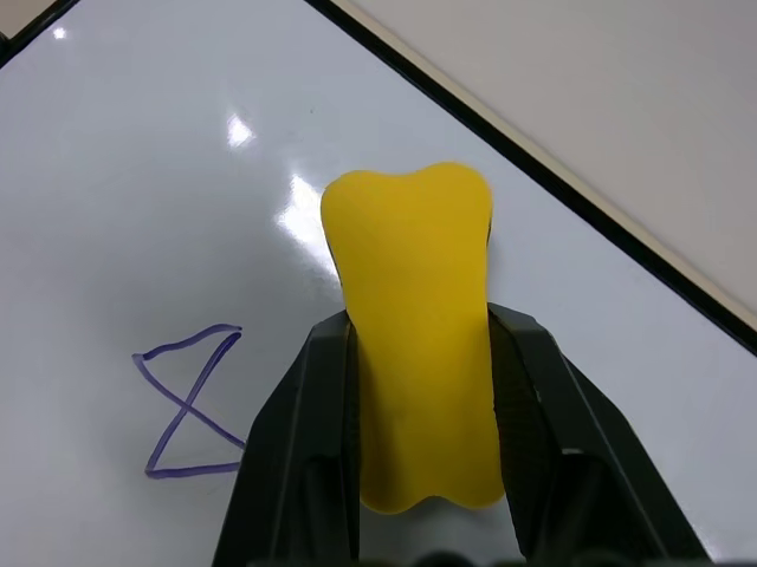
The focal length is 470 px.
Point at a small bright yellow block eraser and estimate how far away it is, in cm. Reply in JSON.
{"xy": [406, 235], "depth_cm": 9.5}
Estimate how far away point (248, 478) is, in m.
0.061
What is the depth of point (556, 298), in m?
0.115
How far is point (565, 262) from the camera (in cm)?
11.7
